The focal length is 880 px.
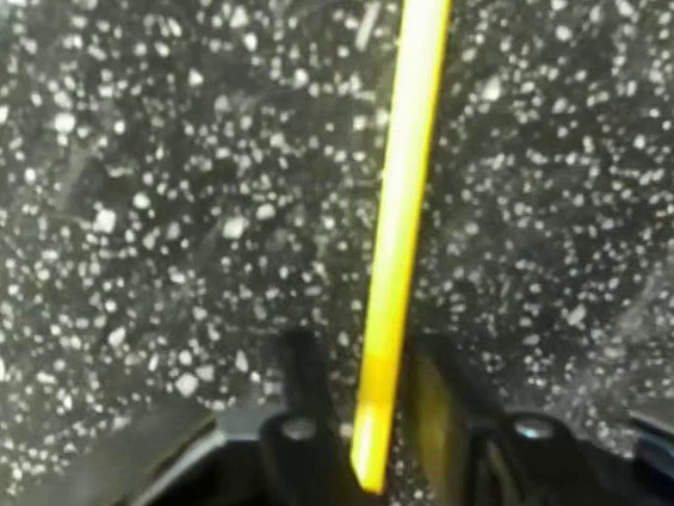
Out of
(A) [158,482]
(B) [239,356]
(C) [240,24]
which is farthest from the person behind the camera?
(B) [239,356]

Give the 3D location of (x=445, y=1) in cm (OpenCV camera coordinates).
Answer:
(1.9, -4.5, 16.3)

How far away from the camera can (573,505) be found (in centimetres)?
11.7

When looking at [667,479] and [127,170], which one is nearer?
[667,479]

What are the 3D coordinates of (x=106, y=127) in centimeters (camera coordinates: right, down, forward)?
(-4.1, -2.2, 15.3)

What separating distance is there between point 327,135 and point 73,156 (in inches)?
1.88

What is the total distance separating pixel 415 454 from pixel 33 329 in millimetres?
89

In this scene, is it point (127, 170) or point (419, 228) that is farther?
point (419, 228)

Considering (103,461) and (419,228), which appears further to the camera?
(419,228)

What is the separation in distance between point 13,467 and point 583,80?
0.437 feet

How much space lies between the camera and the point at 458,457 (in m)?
0.149

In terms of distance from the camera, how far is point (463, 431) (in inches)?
5.69

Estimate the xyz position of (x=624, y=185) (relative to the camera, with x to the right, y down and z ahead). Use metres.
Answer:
(0.060, -0.014, 0.195)

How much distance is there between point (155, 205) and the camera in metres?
0.161

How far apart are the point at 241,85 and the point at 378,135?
29 millimetres

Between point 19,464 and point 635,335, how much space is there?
15.1 centimetres

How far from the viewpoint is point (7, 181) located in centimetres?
15.0

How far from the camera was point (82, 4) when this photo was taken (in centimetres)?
14.6

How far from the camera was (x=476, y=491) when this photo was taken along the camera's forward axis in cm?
14.4

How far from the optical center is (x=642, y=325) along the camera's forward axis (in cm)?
21.0

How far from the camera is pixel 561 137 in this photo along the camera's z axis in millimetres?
186

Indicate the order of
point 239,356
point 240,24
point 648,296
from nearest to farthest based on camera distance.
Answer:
point 240,24, point 239,356, point 648,296

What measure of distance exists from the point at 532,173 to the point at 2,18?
10.7 cm
